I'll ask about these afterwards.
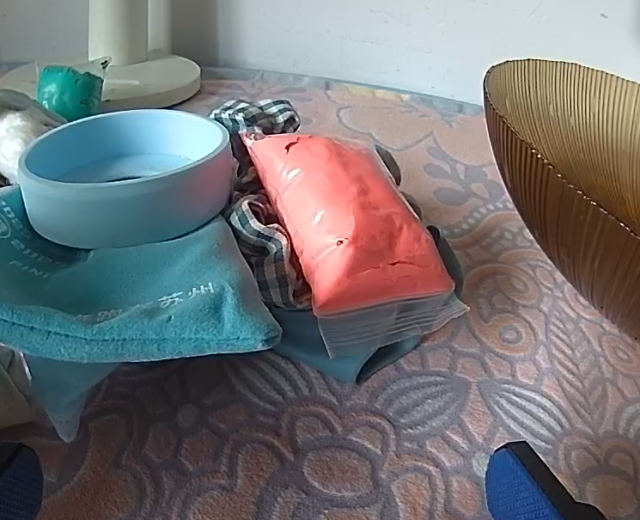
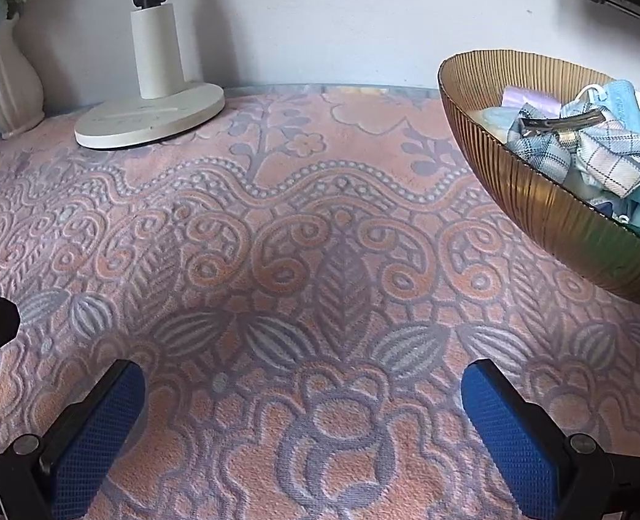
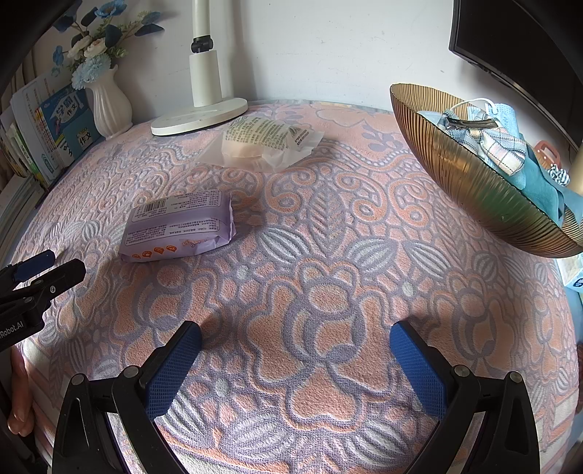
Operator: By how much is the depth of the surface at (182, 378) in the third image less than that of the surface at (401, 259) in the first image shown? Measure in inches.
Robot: 2.7 inches
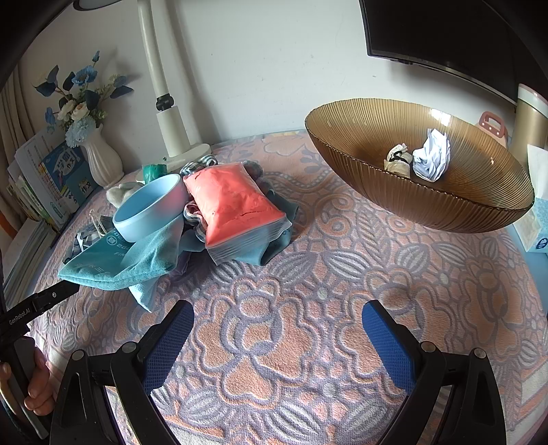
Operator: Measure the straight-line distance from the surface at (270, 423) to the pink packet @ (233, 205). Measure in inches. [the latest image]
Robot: ~5.3 inches
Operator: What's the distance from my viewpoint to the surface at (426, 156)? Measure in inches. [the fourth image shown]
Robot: ~7.4 inches
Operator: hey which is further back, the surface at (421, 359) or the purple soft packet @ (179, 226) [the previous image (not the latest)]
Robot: The purple soft packet @ (179, 226)
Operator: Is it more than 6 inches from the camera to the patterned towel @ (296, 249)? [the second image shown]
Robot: Yes
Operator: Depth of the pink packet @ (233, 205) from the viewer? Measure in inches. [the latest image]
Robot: ~4.9 inches
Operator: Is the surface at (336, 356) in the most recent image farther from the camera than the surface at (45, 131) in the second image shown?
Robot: No
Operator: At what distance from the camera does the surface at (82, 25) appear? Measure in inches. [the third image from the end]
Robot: ~13.7 inches
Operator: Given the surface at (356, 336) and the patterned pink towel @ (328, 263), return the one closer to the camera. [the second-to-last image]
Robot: The surface at (356, 336)
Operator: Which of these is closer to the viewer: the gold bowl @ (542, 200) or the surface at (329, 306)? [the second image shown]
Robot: The gold bowl @ (542, 200)
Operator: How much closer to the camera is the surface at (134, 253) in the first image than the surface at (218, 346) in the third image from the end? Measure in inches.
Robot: 1.2 inches
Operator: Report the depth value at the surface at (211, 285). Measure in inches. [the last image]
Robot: ~6.5 inches
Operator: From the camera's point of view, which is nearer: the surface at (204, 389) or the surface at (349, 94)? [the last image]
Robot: The surface at (204, 389)
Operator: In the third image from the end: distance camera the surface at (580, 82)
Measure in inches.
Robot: ~10.2 inches
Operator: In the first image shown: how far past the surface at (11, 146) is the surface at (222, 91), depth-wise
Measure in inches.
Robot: ~7.3 inches
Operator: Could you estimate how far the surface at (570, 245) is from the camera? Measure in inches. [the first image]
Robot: ~7.4 inches
